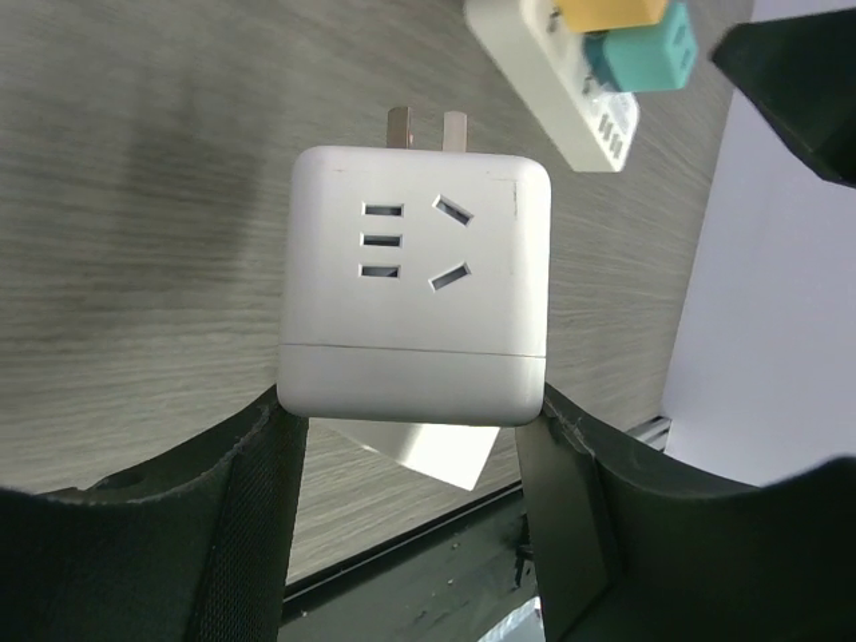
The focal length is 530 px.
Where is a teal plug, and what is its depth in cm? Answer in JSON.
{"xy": [649, 59], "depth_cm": 26.3}
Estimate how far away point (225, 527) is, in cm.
8.5
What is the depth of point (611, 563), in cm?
8.1
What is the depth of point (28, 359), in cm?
14.5
